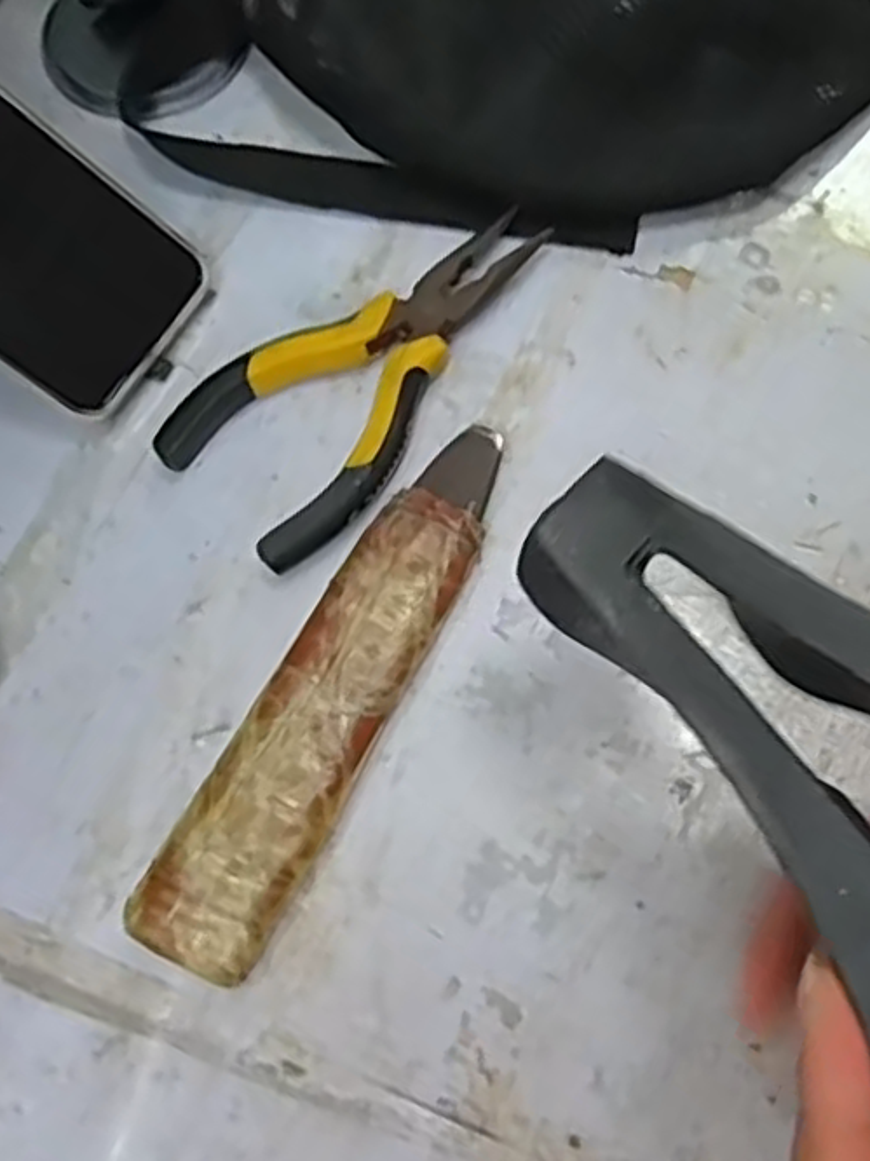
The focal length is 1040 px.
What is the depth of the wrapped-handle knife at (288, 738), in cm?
33.0
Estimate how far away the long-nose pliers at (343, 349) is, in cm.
36.8
